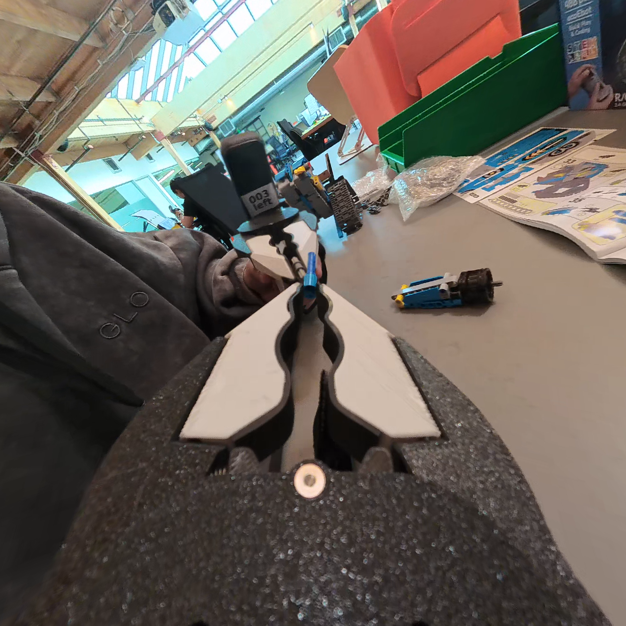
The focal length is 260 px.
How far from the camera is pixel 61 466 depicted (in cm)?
22.1

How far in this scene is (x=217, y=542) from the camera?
44 mm

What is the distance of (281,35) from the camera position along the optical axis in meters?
4.869

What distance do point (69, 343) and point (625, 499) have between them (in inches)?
16.38

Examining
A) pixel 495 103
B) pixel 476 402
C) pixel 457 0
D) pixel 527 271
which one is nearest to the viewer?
pixel 476 402

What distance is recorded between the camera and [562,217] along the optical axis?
0.244 m

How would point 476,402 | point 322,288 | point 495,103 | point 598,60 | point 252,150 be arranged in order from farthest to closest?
point 495,103 > point 598,60 > point 252,150 > point 476,402 > point 322,288

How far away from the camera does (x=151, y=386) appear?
1.051 feet

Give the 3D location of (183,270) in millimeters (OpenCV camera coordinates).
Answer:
(-204, -67, 412)

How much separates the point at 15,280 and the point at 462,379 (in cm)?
40.3

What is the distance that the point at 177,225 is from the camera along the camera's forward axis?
11.312 ft

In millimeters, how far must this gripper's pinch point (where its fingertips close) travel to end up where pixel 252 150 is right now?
196

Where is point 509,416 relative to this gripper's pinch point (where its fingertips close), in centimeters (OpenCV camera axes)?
(12.6, 8.2, 1.6)

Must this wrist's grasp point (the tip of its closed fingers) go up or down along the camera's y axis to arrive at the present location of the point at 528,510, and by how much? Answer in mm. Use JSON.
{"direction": "down", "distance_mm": 53}

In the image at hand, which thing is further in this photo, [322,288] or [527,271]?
[527,271]

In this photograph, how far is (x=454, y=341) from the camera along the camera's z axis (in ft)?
0.745

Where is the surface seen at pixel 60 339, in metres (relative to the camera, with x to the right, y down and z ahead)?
(-0.245, 0.026, 0.255)

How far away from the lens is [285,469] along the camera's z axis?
221 mm

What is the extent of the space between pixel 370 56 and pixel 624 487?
0.811 metres

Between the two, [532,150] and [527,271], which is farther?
[532,150]

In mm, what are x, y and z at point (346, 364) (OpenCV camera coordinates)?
(11, 16, 83)

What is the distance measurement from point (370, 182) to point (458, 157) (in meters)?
0.237

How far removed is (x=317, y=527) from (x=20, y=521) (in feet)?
0.924

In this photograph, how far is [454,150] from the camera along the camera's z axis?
18.63 inches

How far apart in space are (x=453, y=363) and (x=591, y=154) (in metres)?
0.322

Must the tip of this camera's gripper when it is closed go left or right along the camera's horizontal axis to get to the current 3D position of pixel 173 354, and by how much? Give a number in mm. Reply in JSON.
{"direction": "left", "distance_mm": 192}

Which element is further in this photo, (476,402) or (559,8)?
(559,8)
